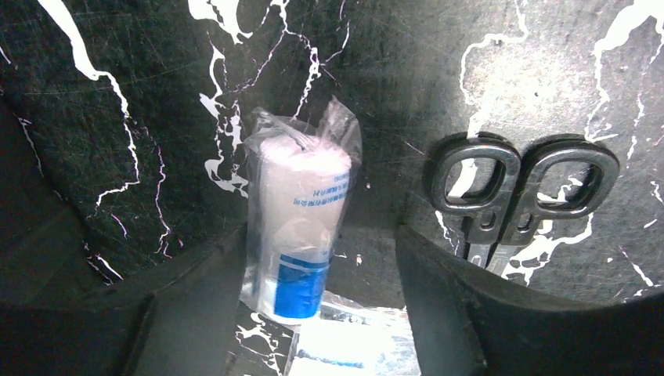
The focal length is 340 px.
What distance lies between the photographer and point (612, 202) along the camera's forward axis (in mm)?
127

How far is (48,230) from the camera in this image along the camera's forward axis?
153 mm

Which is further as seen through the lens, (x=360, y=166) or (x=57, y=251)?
(x=57, y=251)

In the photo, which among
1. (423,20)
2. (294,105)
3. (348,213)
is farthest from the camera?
(348,213)

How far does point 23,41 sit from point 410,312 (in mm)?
170

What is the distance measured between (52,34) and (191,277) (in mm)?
104

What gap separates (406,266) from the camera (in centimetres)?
12.6

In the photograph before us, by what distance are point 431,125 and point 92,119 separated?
0.440 ft

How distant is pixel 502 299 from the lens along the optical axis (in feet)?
0.223

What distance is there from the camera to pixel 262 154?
110 mm

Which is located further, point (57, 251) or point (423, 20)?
point (57, 251)

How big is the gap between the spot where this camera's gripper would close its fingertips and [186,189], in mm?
63

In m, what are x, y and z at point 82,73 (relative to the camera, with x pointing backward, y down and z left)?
(-0.125, -0.044, 0.091)

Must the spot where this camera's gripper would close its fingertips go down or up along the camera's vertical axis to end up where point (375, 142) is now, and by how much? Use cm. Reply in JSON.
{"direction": "up", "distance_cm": 3.6}

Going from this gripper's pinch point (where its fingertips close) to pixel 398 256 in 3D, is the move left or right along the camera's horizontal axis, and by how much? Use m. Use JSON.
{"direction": "right", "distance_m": 0.032}

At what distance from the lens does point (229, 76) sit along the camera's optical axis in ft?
0.388

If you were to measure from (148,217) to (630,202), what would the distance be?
0.680ft

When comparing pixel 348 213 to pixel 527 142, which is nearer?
pixel 527 142

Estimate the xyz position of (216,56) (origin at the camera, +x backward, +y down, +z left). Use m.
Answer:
(-0.115, -0.046, 0.037)

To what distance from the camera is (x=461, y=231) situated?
5.72 inches

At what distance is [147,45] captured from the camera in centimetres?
11.5

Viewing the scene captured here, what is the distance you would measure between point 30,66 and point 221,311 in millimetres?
117

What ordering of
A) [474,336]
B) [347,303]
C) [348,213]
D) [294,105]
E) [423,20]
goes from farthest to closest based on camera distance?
[347,303]
[348,213]
[294,105]
[423,20]
[474,336]

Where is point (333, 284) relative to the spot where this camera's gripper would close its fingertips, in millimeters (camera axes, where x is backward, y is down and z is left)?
(-29, 31, -7)

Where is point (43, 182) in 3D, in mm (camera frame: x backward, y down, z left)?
(-154, -4, 130)

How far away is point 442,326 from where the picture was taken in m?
0.089

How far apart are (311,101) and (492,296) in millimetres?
83
